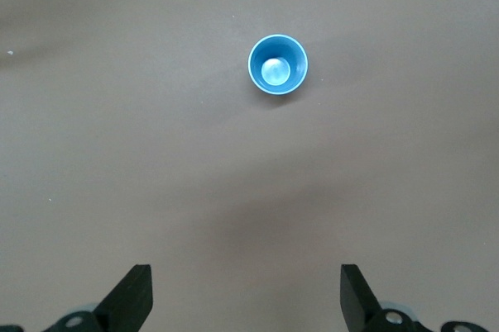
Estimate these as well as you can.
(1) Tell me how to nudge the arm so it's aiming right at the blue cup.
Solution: 1.1 inches to the right and 6.7 inches up
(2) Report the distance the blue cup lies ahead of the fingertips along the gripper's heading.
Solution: 14.7 inches
